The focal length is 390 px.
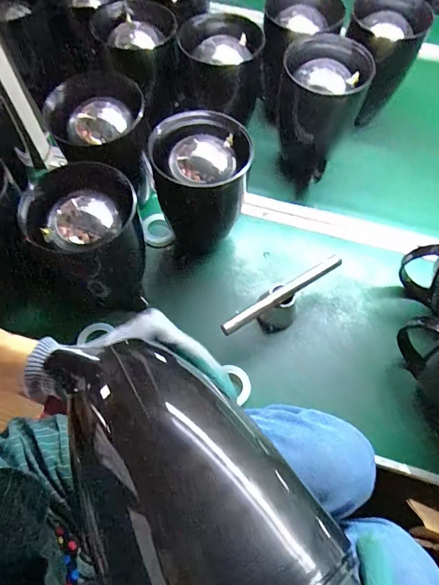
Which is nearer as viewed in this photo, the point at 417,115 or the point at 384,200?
the point at 417,115

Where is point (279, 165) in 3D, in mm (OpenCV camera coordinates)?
(113, -238, 724)

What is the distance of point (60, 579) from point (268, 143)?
0.693 m

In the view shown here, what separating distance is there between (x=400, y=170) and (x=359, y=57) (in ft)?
1.854

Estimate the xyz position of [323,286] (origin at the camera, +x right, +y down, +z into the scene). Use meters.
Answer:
(0.161, -0.009, 0.594)

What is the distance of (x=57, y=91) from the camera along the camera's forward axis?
52.9 centimetres

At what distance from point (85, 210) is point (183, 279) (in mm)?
201

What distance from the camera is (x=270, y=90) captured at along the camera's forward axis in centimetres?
66.6

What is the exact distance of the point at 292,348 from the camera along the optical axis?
56.9 cm

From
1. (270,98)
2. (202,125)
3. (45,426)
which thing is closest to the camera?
(45,426)

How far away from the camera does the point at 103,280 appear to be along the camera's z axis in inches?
21.40

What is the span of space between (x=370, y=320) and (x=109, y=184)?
421 mm

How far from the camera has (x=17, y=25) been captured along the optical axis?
68.5 centimetres

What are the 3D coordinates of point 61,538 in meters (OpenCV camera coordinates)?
(-0.151, 0.235, 0.368)

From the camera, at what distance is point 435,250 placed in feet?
1.708

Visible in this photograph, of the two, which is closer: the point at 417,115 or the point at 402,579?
the point at 402,579

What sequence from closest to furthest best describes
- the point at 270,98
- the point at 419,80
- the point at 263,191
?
1. the point at 270,98
2. the point at 263,191
3. the point at 419,80

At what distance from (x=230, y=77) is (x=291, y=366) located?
46.9cm

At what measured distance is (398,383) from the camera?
56.2 centimetres

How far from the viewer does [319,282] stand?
23.29 inches

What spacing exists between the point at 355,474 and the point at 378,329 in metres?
0.258

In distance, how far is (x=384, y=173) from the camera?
105.8 cm

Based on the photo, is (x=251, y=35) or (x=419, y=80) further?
(x=419, y=80)
